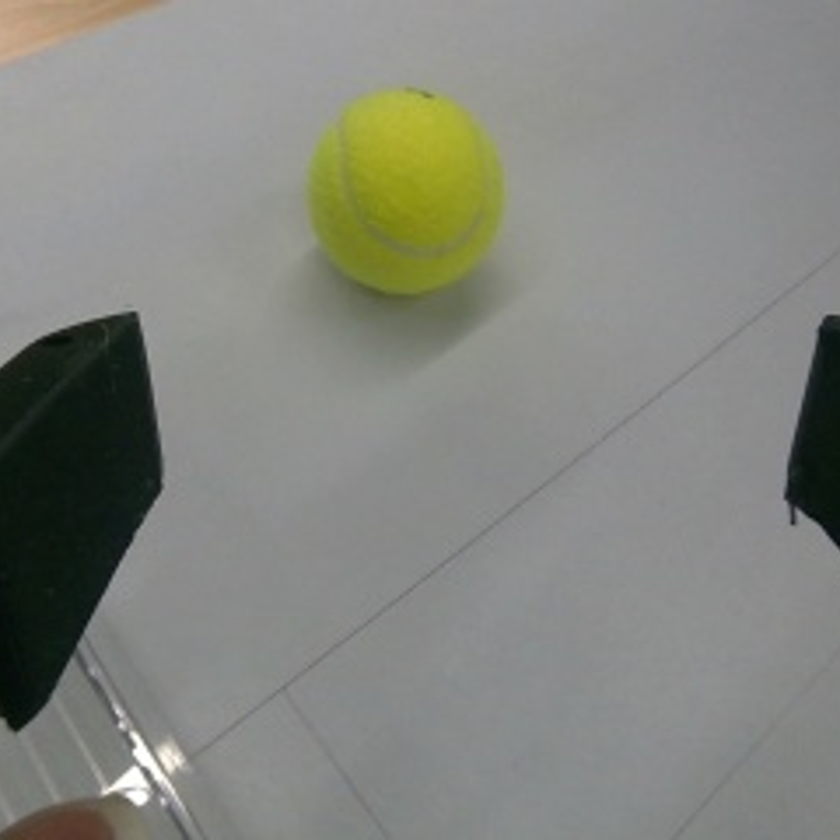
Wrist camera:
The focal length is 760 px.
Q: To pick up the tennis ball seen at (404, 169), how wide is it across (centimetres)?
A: 6.2 cm.
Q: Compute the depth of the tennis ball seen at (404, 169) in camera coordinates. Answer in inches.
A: 8.9 in.
